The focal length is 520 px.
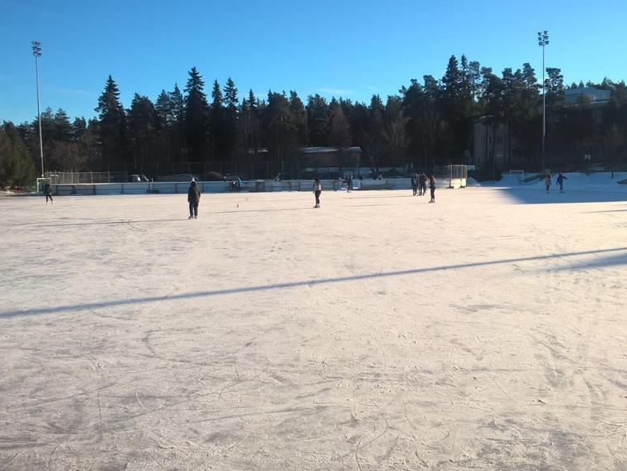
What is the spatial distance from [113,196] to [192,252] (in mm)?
39036

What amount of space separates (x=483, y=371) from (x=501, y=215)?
16600 millimetres

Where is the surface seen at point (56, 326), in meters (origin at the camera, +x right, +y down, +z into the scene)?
(-2.81, 0.99, 5.83)

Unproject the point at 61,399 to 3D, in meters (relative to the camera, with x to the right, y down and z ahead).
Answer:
(-1.84, 1.20, 3.89)

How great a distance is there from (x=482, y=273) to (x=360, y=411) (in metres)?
5.36

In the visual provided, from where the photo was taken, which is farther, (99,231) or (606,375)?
(99,231)

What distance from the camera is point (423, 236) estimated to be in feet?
44.1

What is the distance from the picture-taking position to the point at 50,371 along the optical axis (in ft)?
14.6

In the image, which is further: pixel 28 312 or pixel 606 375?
pixel 28 312

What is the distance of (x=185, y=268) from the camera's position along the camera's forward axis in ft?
30.9

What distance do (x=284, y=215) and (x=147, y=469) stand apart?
60.9 feet

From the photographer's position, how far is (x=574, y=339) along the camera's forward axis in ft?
16.4

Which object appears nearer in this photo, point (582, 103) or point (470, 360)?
point (470, 360)

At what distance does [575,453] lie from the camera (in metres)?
3.00

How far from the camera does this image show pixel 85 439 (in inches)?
130

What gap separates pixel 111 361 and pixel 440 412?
2.87 m

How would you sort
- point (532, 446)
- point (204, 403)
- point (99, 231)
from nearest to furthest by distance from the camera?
1. point (532, 446)
2. point (204, 403)
3. point (99, 231)

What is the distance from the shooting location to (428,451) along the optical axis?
3.08m

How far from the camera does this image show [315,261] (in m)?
9.89

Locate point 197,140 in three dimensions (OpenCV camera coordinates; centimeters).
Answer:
(-1706, -1396, 7778)

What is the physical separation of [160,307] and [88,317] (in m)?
0.83

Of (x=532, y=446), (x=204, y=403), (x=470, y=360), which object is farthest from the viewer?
(x=470, y=360)

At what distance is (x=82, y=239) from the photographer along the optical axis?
1410 cm
